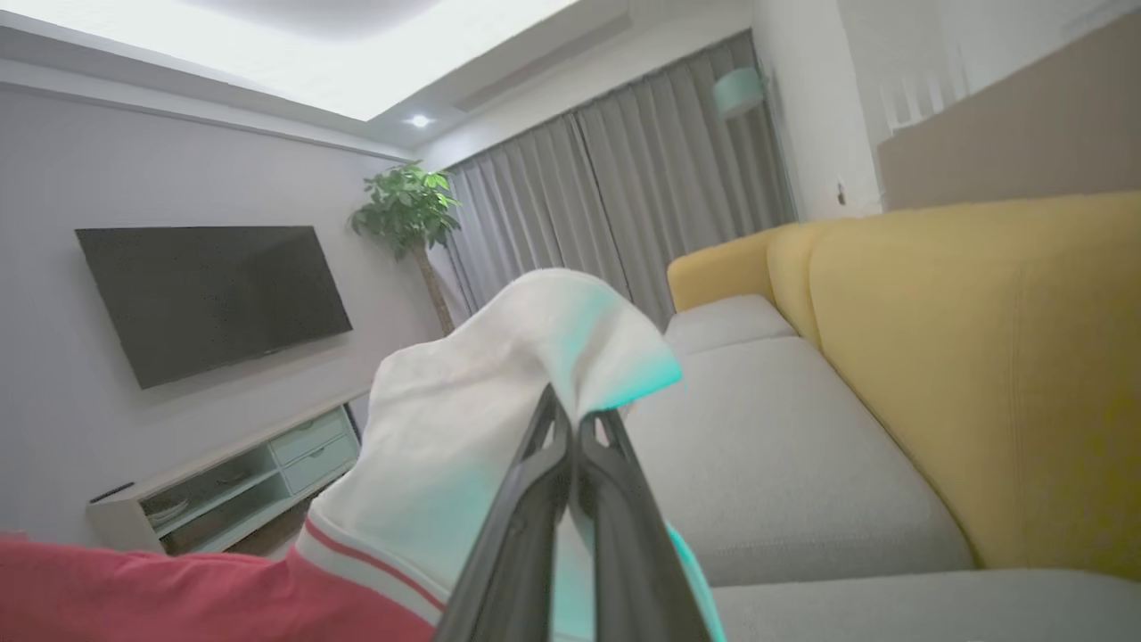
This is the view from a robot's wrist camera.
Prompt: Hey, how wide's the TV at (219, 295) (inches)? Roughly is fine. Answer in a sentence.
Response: The real-world width of the TV at (219, 295) is close to 28 inches.

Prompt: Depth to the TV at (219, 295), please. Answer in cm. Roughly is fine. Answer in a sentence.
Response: The range from the camera to the TV at (219, 295) is 219 centimetres.

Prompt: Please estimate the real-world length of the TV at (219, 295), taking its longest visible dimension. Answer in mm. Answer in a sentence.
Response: Taking its longest dimension, the TV at (219, 295) measures about 1167 millimetres.

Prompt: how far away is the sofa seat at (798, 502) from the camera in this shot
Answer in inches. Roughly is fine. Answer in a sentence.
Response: Seen from the camera, the sofa seat at (798, 502) lies at a depth of 25 inches.

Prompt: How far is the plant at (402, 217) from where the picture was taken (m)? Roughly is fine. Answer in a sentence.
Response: The plant at (402, 217) has a depth from the camera of 3.29 metres.

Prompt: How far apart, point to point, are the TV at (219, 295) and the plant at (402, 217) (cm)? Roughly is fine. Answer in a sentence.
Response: As the crow flies, the TV at (219, 295) to the plant at (402, 217) is 142 centimetres.

